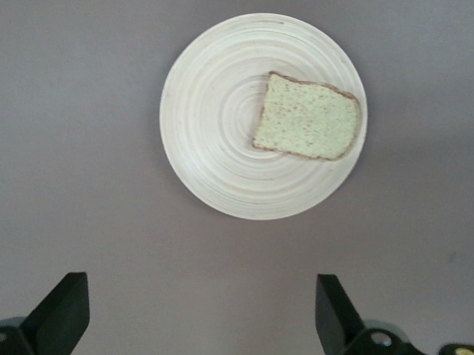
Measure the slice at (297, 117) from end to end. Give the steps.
Actual size ≈ 14.2 cm
Edges: (262, 109), (358, 131)
Size in pixels = √((358 − 262)² + (131 − 109)²) = 98 px
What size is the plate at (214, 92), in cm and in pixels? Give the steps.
Actual size ≈ 30.2 cm
Edges: (190, 189), (336, 44)
Size in pixels = √((336 − 190)² + (189 − 44)²) = 206 px
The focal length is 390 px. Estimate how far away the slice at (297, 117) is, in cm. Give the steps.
Depth = focal length × actual size ÷ size in pixels = 390 × 14.2 ÷ 98 = 56.5 cm
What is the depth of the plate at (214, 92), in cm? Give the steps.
Depth = focal length × actual size ÷ size in pixels = 390 × 30.2 ÷ 206 = 57.2 cm
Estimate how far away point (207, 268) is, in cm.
64.8
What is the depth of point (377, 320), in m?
0.650
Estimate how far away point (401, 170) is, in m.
0.611
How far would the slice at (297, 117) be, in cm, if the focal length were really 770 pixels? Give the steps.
Depth = focal length × actual size ÷ size in pixels = 770 × 14.2 ÷ 98 = 111.6 cm
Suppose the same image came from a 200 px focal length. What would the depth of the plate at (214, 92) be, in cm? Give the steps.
Depth = focal length × actual size ÷ size in pixels = 200 × 30.2 ÷ 206 = 29.3 cm
